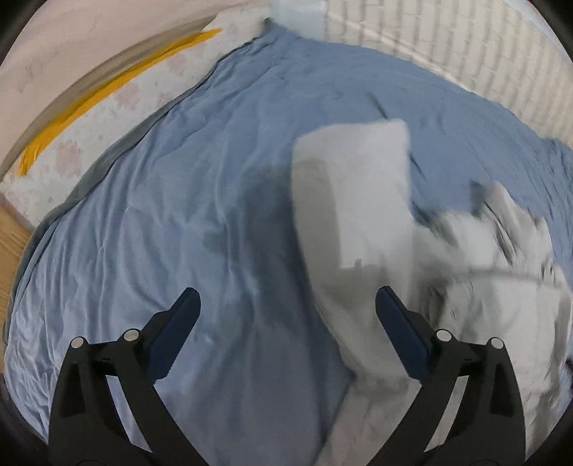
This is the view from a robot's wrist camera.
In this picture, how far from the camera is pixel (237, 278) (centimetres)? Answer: 24.9 centimetres
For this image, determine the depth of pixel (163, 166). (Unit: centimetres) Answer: 32.8 centimetres
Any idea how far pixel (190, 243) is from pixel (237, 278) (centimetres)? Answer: 8.0 centimetres
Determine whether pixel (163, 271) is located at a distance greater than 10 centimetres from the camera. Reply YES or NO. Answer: YES
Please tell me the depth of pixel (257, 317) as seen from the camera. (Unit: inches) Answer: 9.0 inches
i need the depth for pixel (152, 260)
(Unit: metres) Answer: 0.259 metres
